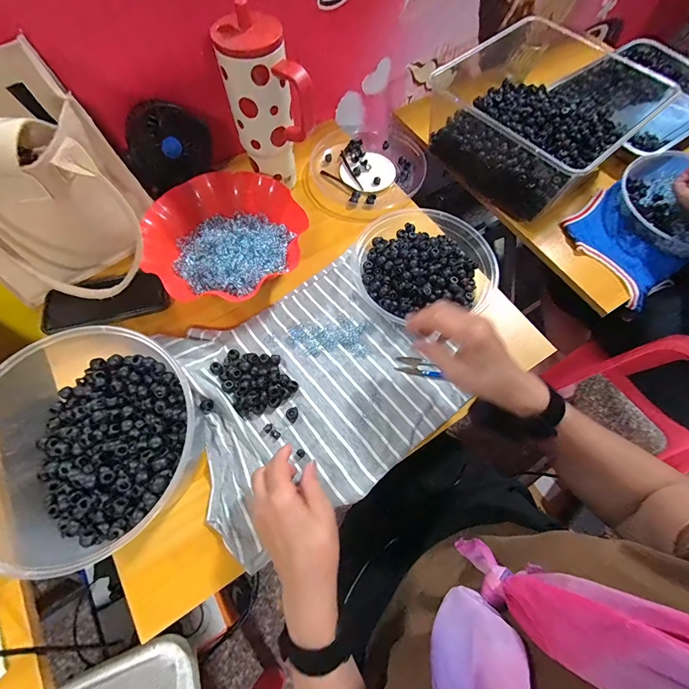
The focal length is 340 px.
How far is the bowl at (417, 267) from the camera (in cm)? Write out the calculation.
Edge pixels: (353, 267), (498, 267)
Actual size ~ 21.6 cm
Size in the image = 498 - 353 = 145 px
Distance from the camera = focal length * actual size / size in the image = 340 * 21.6 / 145 = 50.6 cm
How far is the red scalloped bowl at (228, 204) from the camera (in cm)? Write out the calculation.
Edge pixels: (140, 228), (308, 228)
Actual size ~ 25.0 cm
Size in the image = 308 - 140 = 168 px
Distance from the camera = focal length * actual size / size in the image = 340 * 25.0 / 168 = 50.6 cm
